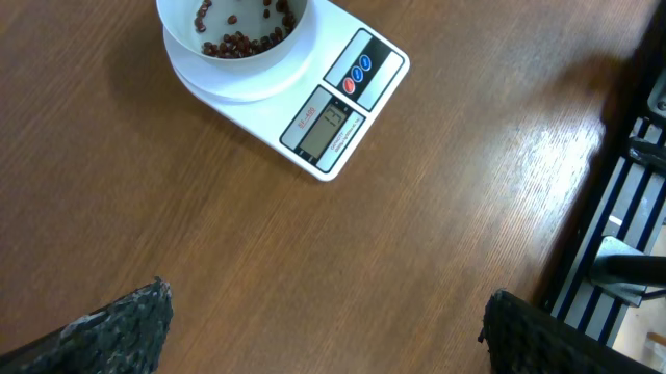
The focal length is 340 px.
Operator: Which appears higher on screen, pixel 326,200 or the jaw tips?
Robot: In the photo, pixel 326,200 appears higher than the jaw tips.
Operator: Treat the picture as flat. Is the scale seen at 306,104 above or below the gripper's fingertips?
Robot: The scale seen at 306,104 appears above the gripper's fingertips in the picture.
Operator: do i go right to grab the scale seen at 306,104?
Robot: no
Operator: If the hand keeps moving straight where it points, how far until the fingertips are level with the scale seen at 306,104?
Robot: Roughly 248 mm ahead of the tips.
